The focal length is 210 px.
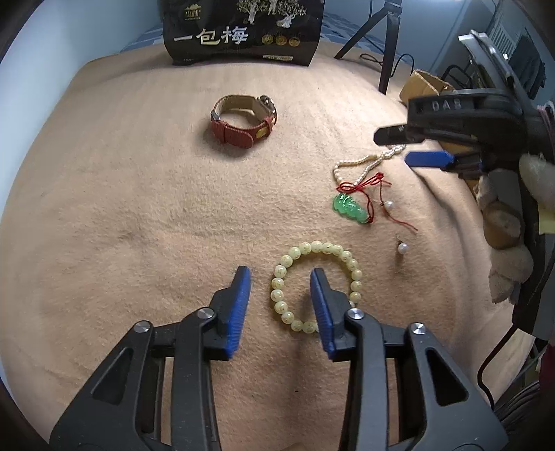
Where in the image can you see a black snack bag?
(242, 31)

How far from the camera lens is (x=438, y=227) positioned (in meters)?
0.16

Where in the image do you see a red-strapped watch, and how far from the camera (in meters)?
(242, 121), 0.187 meters

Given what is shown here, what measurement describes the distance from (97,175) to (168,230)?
10.3cm

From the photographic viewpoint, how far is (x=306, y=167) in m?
0.17

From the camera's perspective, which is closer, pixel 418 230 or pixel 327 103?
pixel 418 230

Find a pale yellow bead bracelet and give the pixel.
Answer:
[314,249]

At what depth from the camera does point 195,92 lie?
0.672 feet

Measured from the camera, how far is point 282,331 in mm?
114

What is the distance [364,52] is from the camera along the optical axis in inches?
14.90

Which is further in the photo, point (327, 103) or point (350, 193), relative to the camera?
point (327, 103)

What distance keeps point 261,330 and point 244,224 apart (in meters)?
0.07

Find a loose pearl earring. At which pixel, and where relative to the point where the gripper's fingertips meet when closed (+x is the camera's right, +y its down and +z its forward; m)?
(402, 247), offset (0.096, -0.013, 0.013)

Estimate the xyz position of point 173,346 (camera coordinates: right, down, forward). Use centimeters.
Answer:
(-3.8, 4.7, 6.1)

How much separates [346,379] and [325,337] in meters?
0.07

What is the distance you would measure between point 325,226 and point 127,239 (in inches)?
5.59

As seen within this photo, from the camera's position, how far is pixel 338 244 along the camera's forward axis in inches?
5.62

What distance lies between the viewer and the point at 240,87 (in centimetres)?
21.7

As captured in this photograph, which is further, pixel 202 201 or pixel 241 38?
pixel 241 38

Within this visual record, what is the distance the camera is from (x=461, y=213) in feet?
0.58

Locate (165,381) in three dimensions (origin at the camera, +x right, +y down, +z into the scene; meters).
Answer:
(-0.069, 0.100, 0.089)
